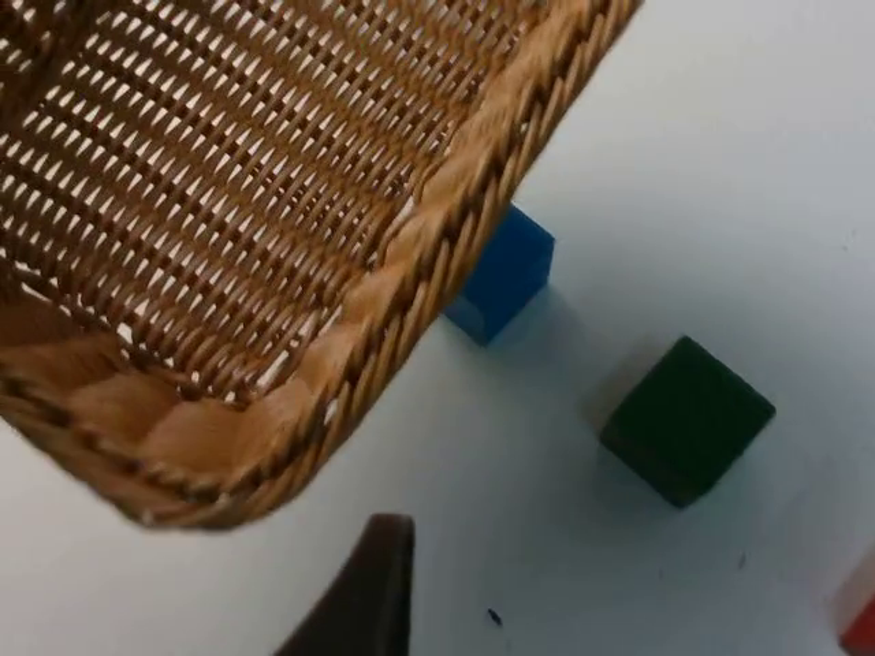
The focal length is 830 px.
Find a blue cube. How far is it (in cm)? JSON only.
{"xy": [503, 269], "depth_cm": 37.0}
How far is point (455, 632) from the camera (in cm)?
37.1
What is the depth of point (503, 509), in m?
0.387
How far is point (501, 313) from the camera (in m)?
0.385
